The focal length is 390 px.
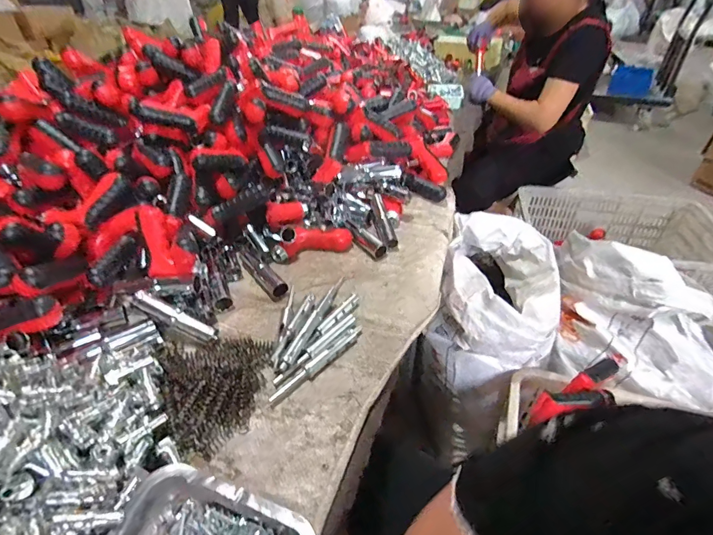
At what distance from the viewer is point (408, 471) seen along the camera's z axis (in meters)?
0.673

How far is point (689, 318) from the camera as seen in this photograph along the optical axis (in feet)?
2.696

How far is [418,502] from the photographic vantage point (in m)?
0.645

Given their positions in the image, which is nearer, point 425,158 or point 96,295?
point 96,295

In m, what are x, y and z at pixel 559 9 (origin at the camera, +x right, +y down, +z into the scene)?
(0.614, -0.778, 1.180)

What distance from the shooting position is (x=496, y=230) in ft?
3.390

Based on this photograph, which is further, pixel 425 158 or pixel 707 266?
pixel 707 266

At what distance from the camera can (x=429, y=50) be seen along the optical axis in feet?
6.181

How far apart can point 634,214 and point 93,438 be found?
1.753m

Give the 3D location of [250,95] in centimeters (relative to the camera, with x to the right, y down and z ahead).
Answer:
(-19.9, -32.3, 73.5)

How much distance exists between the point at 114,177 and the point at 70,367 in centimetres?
31.3

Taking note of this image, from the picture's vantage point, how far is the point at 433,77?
1.710 meters

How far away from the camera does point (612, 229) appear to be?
155.5 cm

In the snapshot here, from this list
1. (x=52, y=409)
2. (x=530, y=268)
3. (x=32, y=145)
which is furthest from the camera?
(x=530, y=268)

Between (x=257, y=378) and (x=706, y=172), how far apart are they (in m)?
2.581

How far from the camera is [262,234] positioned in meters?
0.700

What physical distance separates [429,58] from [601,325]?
4.738 feet

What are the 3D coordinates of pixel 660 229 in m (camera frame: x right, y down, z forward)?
(1.124, -0.142, 1.447)

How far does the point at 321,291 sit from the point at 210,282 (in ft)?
0.585

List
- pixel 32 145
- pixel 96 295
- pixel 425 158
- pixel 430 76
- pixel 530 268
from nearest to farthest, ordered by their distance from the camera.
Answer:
1. pixel 96 295
2. pixel 32 145
3. pixel 425 158
4. pixel 530 268
5. pixel 430 76

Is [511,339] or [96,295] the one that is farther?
[511,339]

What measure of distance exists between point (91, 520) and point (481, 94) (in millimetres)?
1539

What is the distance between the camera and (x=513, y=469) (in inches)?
11.86
